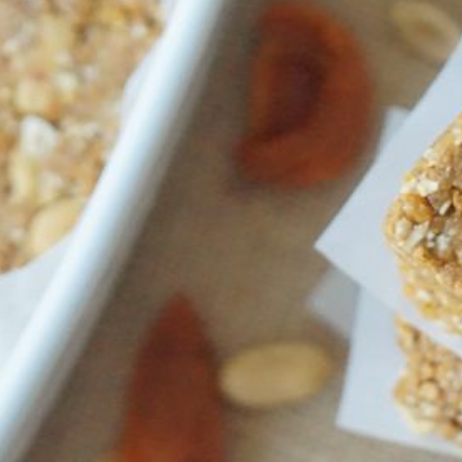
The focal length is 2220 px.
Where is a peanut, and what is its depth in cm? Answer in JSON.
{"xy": [274, 373], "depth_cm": 37.2}
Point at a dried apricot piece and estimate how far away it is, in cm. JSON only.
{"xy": [173, 427], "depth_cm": 37.4}
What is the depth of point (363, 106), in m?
0.375
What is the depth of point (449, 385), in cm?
34.6
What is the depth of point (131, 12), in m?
0.356
